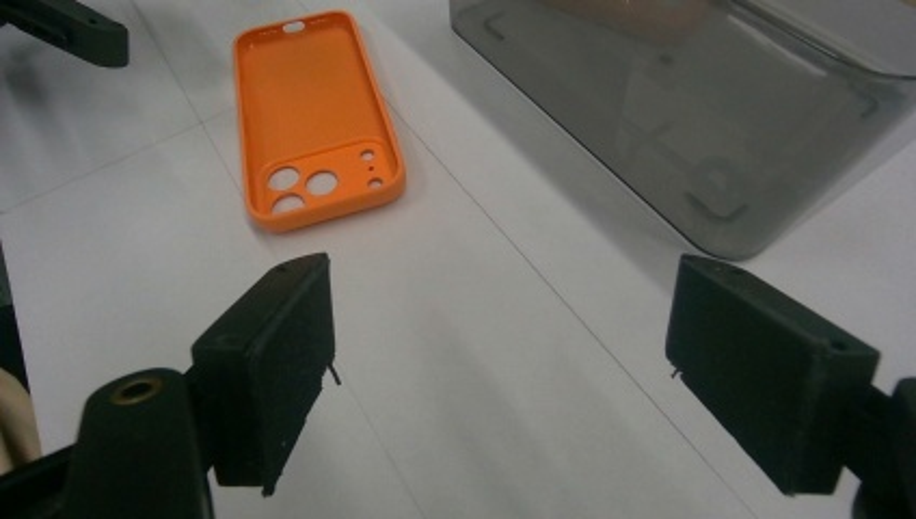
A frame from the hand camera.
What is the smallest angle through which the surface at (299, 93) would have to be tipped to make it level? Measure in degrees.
1°.
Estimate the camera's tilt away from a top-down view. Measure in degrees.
29°.
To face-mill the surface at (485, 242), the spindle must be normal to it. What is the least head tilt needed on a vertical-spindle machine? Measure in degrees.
0°.
